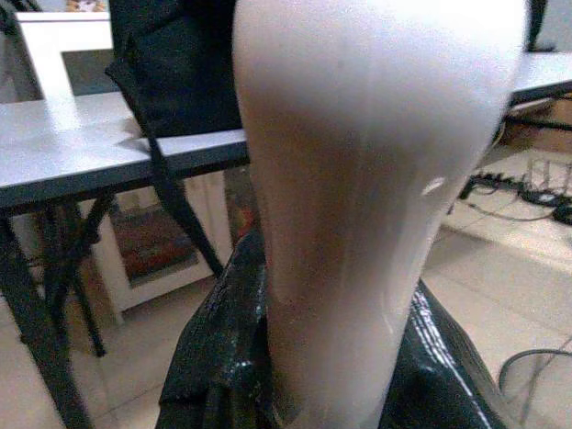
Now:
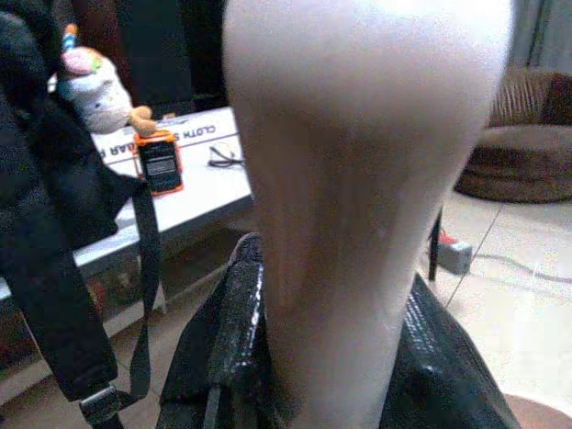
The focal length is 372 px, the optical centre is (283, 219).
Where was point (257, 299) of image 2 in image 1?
on the gripper
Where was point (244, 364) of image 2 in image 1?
on the gripper
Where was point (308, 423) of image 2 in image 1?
on the gripper
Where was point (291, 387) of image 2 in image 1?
on the gripper
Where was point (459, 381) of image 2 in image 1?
on the gripper
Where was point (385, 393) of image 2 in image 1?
on the gripper
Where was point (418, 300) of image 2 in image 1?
on the gripper
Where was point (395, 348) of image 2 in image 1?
on the gripper
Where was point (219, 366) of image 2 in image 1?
on the gripper
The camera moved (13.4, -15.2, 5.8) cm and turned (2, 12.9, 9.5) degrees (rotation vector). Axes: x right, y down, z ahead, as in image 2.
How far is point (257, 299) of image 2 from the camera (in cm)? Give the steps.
Same point in image 1: it moves with the camera, so can't triangulate
Depth by eye ≈ 6.3 cm
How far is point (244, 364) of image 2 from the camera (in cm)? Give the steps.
Same point in image 1: it moves with the camera, so can't triangulate
Depth by eye ≈ 5.5 cm
